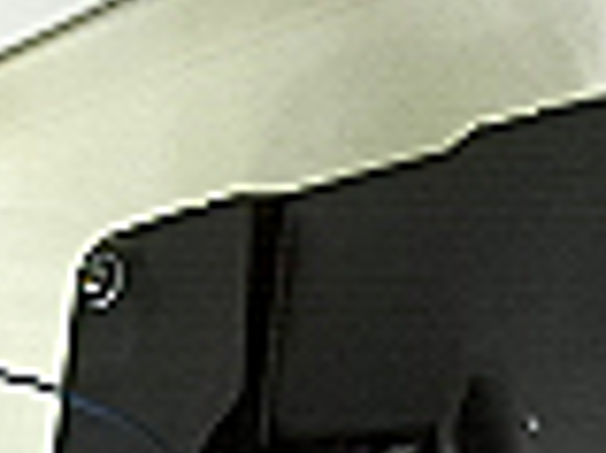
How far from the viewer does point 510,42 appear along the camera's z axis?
0.82 m

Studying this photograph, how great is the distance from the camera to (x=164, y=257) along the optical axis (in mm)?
679

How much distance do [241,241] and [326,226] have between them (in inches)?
3.03

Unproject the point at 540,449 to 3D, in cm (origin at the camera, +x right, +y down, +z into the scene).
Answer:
(15.1, 14.2, 42.0)

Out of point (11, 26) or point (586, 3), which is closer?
point (586, 3)

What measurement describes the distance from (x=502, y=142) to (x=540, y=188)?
0.05 m

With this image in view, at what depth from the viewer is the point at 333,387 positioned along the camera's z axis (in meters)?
0.56

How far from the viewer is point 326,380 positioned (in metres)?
0.57

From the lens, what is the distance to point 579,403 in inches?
16.45

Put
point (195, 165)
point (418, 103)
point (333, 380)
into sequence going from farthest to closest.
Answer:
1. point (195, 165)
2. point (418, 103)
3. point (333, 380)

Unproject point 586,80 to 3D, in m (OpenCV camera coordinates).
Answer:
(0.319, -0.165, 0.761)

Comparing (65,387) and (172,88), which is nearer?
(65,387)

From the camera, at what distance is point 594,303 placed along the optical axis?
1.418 ft

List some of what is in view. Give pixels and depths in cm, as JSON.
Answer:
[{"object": "pale floor", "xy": [510, 34], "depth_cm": 82.4}]

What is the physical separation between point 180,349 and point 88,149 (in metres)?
0.66

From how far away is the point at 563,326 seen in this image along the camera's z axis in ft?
1.44

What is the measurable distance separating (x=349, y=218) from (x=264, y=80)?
44.7 cm

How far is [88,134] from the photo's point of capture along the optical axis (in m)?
1.20
